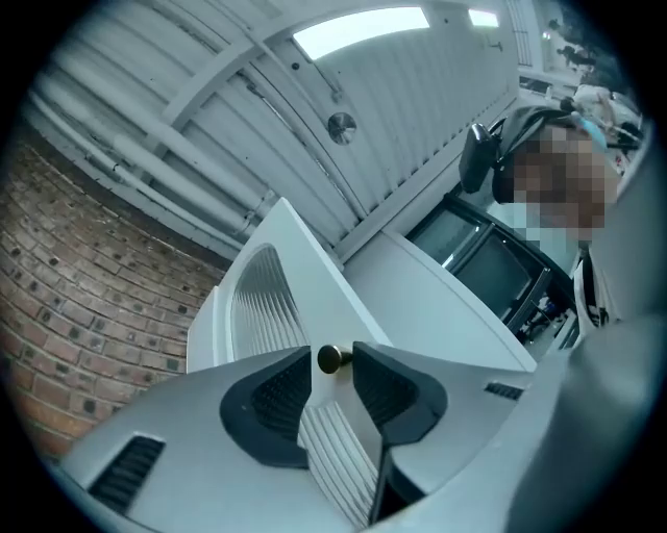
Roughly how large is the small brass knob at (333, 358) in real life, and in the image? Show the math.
Physical size ≈ 1.7 cm
Endpoints: (324, 344), (340, 367)
Size in pixels = √((340 − 324)² + (367 − 344)²) = 28 px
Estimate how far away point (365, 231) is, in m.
1.738
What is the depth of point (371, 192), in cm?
160.8
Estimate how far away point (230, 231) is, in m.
0.852
